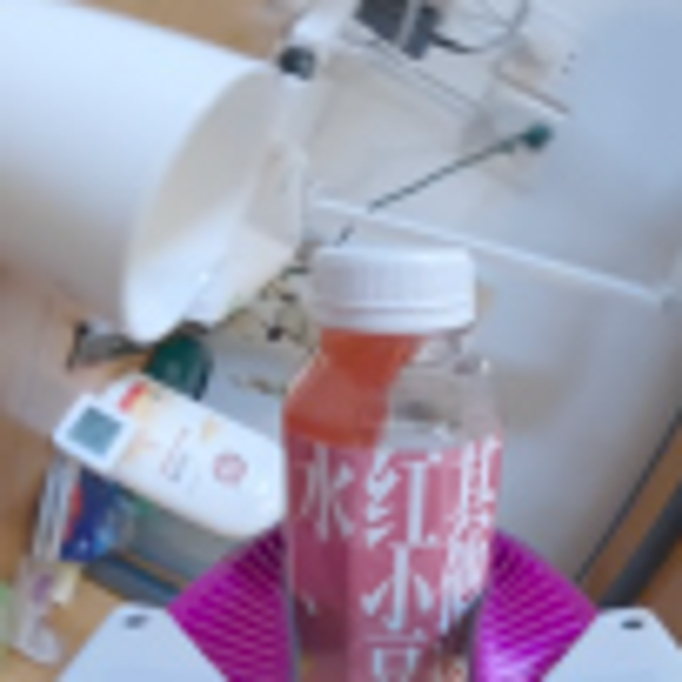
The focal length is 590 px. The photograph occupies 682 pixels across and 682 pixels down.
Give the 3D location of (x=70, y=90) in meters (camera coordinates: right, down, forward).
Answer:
(-0.057, -0.050, 0.104)

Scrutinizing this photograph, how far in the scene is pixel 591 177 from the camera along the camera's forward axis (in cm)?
51.7

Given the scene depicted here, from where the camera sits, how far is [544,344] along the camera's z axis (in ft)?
1.848

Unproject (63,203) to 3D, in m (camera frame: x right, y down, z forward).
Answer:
(-0.056, -0.026, 0.106)

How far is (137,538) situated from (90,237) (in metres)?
0.448

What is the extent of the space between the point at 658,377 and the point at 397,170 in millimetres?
352

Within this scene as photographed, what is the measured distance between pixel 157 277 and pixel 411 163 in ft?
1.369

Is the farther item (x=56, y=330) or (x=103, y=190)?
(x=56, y=330)

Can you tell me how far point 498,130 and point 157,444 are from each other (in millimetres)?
406

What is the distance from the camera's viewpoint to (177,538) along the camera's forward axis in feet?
1.697

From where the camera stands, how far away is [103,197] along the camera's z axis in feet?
0.338

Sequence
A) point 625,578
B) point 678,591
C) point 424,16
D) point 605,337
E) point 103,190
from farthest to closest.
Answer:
point 605,337
point 625,578
point 678,591
point 424,16
point 103,190

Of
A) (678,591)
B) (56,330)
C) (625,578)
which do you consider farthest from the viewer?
(625,578)

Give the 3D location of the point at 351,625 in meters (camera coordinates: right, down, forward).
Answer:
(0.001, 0.060, 0.113)

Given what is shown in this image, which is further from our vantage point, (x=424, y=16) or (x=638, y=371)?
(x=638, y=371)

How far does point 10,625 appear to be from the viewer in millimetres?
302

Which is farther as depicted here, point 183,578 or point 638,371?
point 638,371

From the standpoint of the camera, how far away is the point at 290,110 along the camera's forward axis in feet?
1.368

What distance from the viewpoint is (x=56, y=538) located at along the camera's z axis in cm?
31.6

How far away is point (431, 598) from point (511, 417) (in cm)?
49.9

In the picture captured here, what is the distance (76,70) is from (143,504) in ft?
1.657

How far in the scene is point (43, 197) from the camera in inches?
4.20

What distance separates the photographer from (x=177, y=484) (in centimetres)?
35.6
